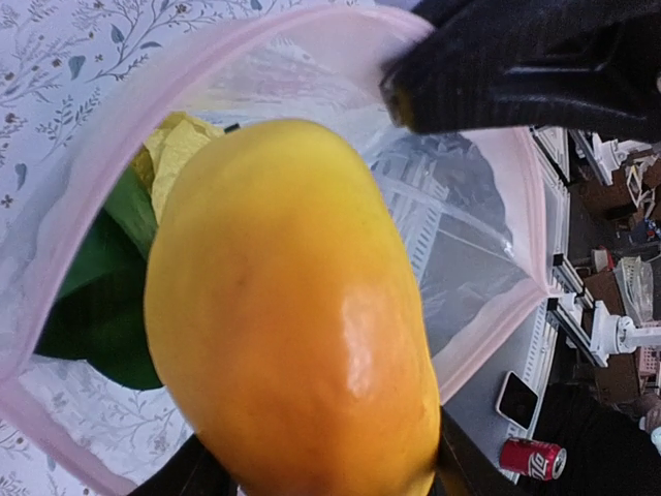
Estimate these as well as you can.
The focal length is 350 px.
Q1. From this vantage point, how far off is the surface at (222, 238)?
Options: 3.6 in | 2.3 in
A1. 2.3 in

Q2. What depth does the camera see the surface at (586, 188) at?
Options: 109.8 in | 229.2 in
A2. 109.8 in

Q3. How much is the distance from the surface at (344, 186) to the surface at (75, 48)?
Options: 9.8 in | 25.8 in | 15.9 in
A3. 15.9 in

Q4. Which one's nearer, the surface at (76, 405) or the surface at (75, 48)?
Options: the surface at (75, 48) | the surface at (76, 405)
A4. the surface at (76, 405)

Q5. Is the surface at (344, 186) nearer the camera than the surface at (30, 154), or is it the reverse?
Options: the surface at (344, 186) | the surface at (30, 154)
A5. the surface at (344, 186)

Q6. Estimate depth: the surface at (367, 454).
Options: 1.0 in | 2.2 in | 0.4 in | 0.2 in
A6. 2.2 in

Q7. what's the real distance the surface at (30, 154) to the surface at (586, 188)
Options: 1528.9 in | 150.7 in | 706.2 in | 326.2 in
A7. 150.7 in

